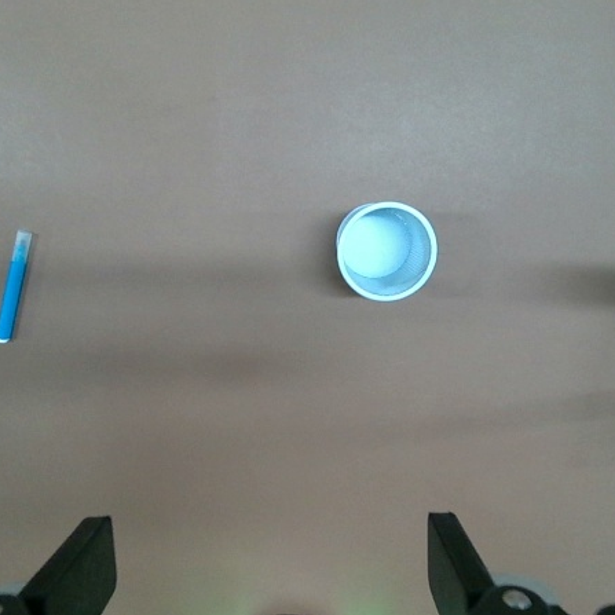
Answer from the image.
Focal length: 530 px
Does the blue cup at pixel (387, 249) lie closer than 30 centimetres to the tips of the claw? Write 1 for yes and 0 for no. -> 0
